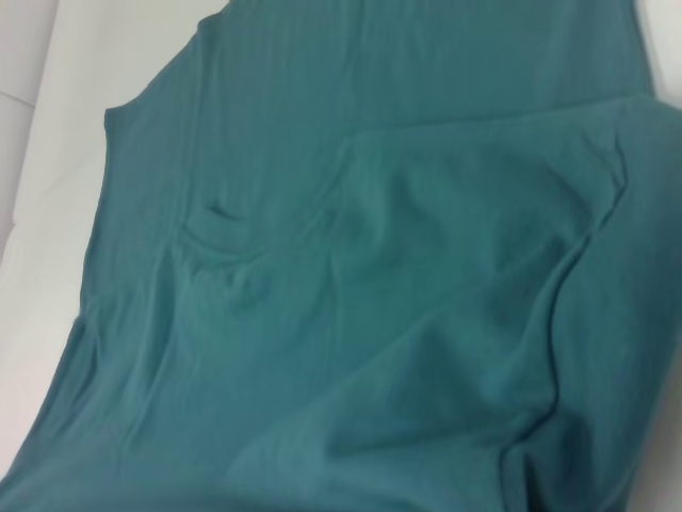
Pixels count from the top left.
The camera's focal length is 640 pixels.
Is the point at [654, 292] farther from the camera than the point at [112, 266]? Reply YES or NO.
NO
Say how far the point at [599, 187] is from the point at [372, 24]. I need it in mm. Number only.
188
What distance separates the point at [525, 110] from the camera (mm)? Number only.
278
